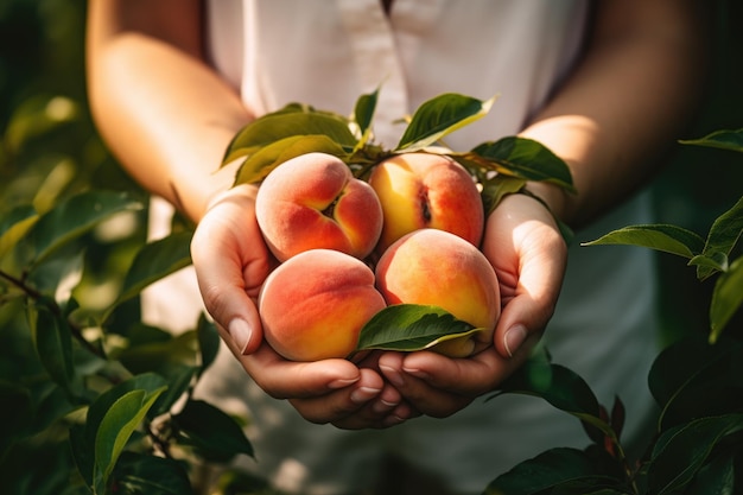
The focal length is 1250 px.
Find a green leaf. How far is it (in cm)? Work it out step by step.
Pixel: (289, 129)
Opposite edges: (230, 143), (348, 122)
Span in pixels = √((348 − 230)² + (143 − 122)²) = 120 px
Real span ≈ 7.0 cm
Depth = focal length × real span / span in pixels = 1250 × 7.0 / 120 = 72.9 cm
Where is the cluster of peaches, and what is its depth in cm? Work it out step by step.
Pixel: (372, 252)
Opposite edges: (277, 256), (478, 245)
Span in pixels = √((478 − 277)² + (256 − 245)²) = 201 px
Real span ≈ 11.1 cm
Depth = focal length × real span / span in pixels = 1250 × 11.1 / 201 = 69.0 cm
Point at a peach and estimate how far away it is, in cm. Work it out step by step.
Pixel: (317, 208)
Opposite edges: (256, 197), (381, 220)
Span in pixels = √((381 − 256)² + (220 − 197)²) = 127 px
Real span ≈ 7.0 cm
Depth = focal length × real span / span in pixels = 1250 × 7.0 / 127 = 68.9 cm
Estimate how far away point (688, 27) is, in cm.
92.7
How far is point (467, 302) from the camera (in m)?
0.66
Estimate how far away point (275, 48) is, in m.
0.89
